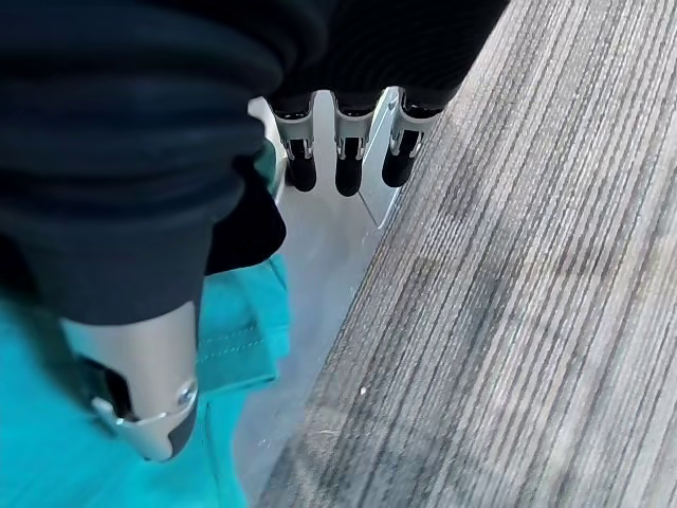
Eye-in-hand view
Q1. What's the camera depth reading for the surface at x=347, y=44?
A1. Roughly 2.6 in from the viewpoint.

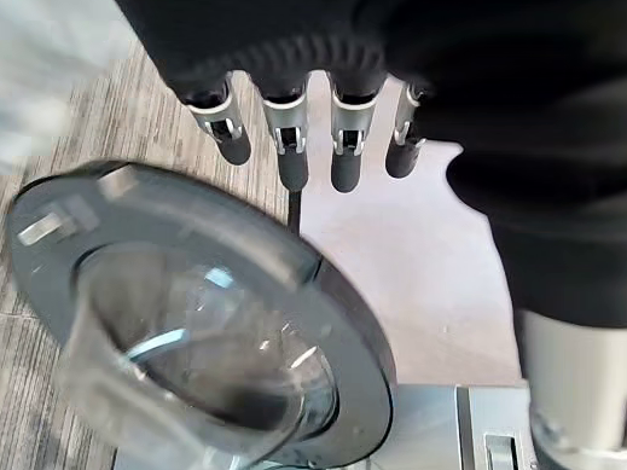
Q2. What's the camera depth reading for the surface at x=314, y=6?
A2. Roughly 2.6 in from the viewpoint.

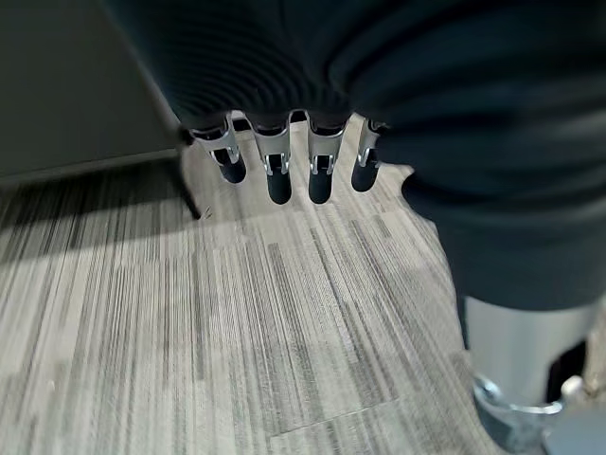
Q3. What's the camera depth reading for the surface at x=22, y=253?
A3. Roughly 29.0 in from the viewpoint.

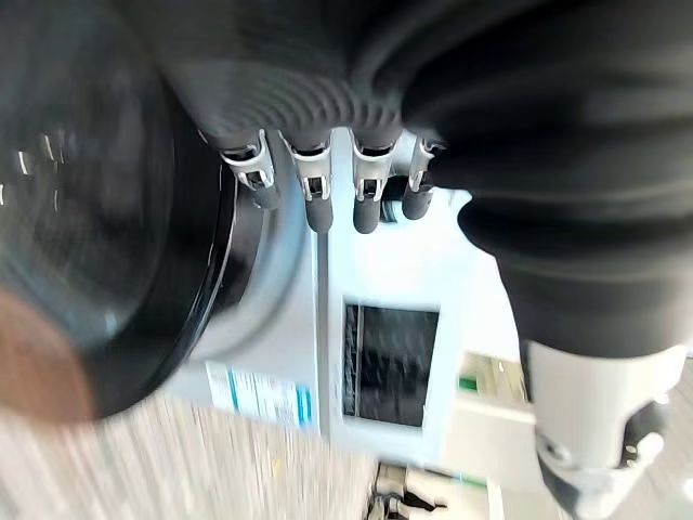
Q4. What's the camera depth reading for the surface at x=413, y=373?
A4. Roughly 13.4 in from the viewpoint.

